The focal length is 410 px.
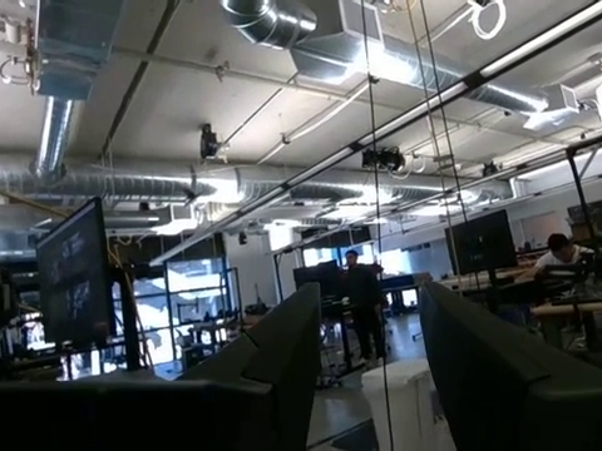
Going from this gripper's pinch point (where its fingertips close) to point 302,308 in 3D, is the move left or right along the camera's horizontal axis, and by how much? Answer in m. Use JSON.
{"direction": "left", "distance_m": 0.020}

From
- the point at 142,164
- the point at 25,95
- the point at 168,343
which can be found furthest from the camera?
the point at 168,343

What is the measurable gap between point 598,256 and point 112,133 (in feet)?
14.214

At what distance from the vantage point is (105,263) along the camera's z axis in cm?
111.8

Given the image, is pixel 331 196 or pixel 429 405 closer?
pixel 429 405

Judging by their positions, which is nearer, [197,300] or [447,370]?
[447,370]

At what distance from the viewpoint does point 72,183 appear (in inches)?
164.89

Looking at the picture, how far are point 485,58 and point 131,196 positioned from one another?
3865mm

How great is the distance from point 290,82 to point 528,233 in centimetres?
380.7

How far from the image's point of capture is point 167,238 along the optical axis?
18.472ft

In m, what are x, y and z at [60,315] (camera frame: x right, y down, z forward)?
(-0.738, 0.277, 1.314)

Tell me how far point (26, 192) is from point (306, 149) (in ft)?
9.496

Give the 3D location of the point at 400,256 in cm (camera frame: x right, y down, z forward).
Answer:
(135.0, 41.4, 538.5)

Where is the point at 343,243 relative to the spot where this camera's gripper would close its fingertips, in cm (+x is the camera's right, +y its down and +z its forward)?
(57.8, 23.6, 557.0)

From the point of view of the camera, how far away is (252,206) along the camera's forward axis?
551.1cm

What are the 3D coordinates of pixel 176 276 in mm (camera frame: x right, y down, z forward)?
(-1629, 670, 5502)

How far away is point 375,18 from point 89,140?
311.0 cm

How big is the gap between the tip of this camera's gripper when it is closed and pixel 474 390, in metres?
0.039

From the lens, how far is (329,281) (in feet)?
15.887

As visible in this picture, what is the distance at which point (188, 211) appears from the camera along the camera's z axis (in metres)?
5.687

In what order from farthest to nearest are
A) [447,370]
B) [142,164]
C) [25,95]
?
[142,164] > [25,95] > [447,370]

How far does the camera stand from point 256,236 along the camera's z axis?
18.878 ft

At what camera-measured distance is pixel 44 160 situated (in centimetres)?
377.0

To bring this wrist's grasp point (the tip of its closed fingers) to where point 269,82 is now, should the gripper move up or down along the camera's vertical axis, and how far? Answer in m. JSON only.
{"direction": "up", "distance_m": 1.302}

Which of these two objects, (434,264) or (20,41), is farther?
(434,264)

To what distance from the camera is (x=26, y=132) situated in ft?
12.606

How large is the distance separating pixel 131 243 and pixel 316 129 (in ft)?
9.533
